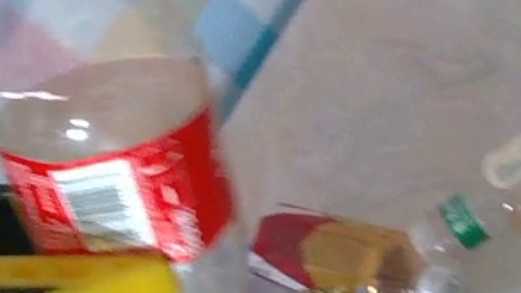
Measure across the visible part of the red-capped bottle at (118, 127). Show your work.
Real size ≈ 6.2 cm
Edge pixels: (7, 171), (210, 92)
Apparent size = √((210 − 7)² + (171 − 92)²) = 218 px
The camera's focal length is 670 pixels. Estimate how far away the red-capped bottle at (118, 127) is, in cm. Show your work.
Distance = focal length × real size ÷ apparent size = 670 × 6.2 ÷ 218 = 19.1 cm
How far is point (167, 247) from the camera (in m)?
0.203
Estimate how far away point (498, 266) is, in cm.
48.3
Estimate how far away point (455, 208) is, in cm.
46.9
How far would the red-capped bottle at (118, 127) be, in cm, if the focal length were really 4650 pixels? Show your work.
Distance = focal length × real size ÷ apparent size = 4650 × 6.2 ÷ 218 = 132.2 cm
